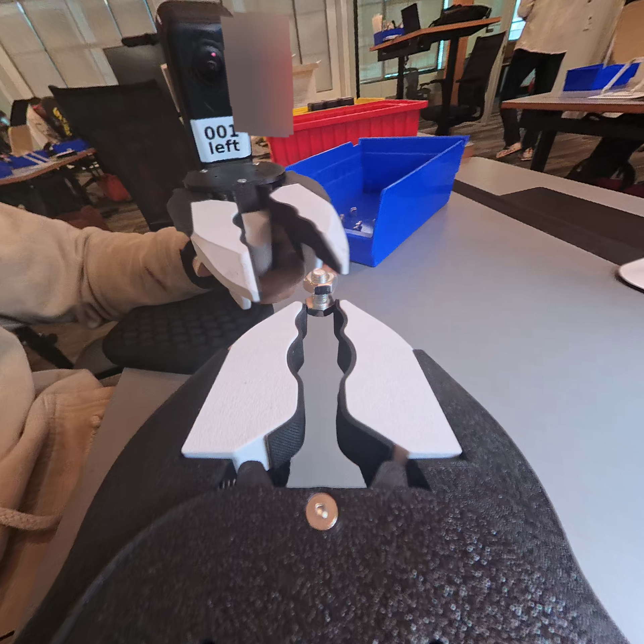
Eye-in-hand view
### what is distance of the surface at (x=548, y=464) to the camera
170 mm

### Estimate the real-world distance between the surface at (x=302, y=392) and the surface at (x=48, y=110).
5082 mm

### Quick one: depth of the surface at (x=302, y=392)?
79 mm

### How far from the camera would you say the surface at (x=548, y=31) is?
2230 mm

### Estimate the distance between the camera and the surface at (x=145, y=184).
963 mm

